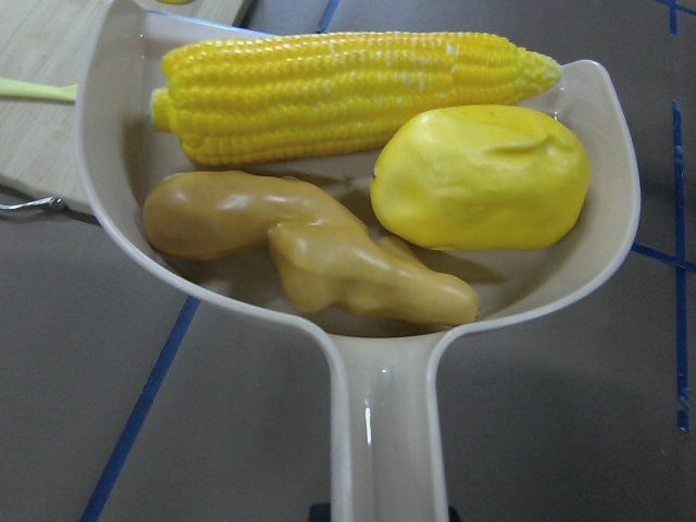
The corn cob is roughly 45 millimetres across.
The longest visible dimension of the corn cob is 174 millimetres.
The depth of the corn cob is 189 millimetres.
